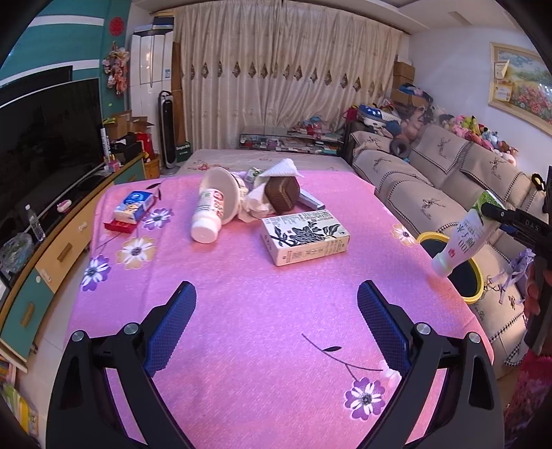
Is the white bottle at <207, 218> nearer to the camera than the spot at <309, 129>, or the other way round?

white bottle at <207, 218>

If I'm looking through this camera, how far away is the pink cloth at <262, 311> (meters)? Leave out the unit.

0.226

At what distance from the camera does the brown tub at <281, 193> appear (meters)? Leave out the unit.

0.339

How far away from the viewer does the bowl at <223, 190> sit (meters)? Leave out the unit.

0.330

